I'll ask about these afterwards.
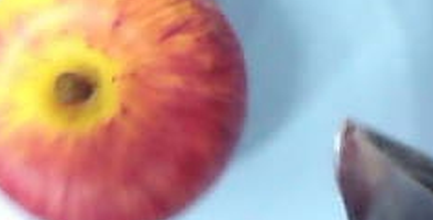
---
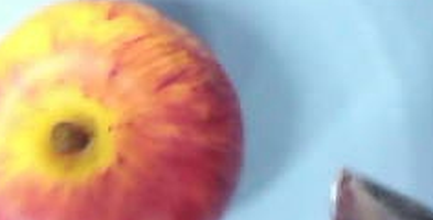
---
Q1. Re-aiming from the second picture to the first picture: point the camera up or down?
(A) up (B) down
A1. B

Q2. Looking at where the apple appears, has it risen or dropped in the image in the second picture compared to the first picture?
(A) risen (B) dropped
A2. B

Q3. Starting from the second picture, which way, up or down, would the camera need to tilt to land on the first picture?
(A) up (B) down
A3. B

